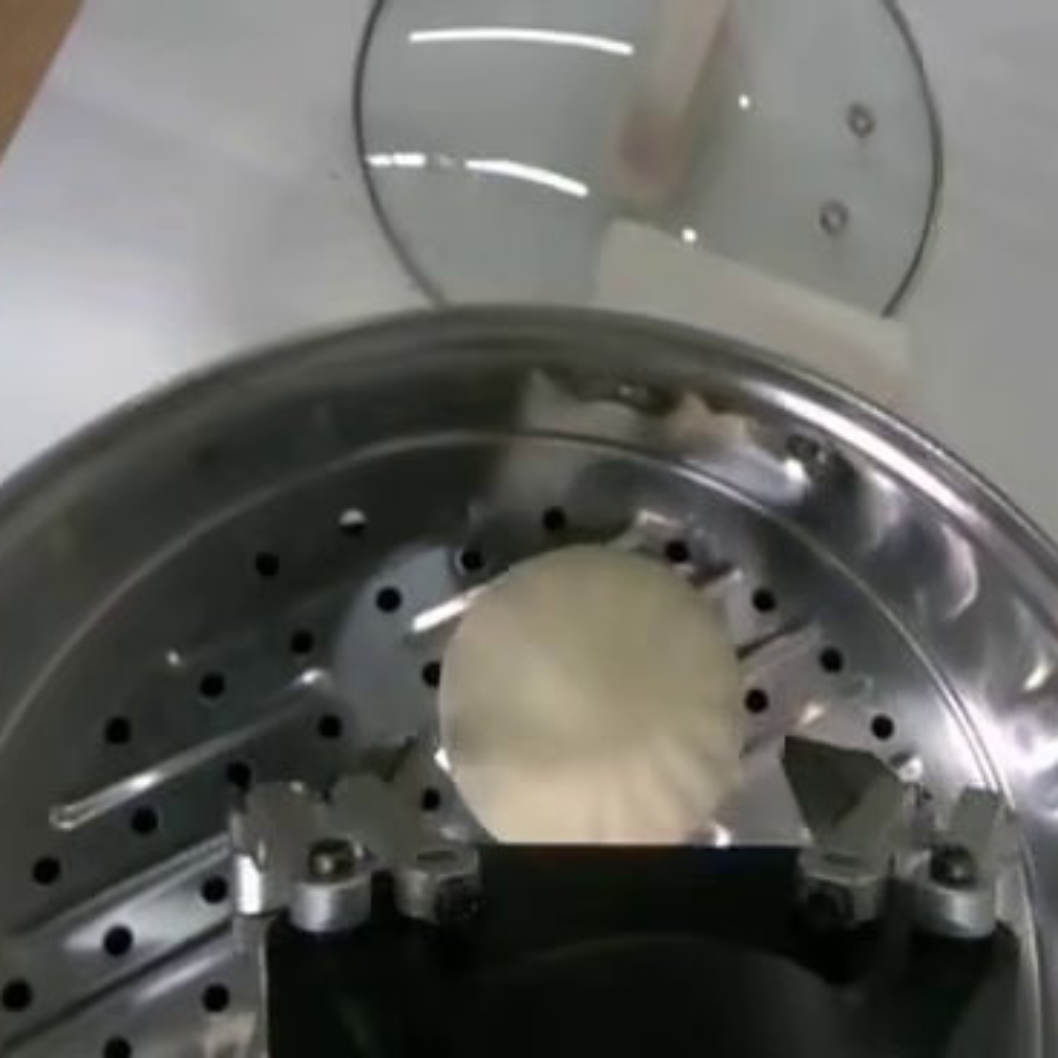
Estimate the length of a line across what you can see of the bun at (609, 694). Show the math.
True size: about 7.3 cm
Edges: (438, 694), (746, 694)
Size in the image = 746 - 438 = 308 px
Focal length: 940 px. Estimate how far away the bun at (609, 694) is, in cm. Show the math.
Distance from the camera = focal length * true size / size in the image = 940 * 7.3 / 308 = 22.3 cm
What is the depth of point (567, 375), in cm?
20.5
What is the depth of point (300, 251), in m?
0.42
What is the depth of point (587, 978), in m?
0.13
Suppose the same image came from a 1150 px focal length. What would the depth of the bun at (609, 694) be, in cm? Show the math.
Distance from the camera = focal length * true size / size in the image = 1150 * 7.3 / 308 = 27.3 cm
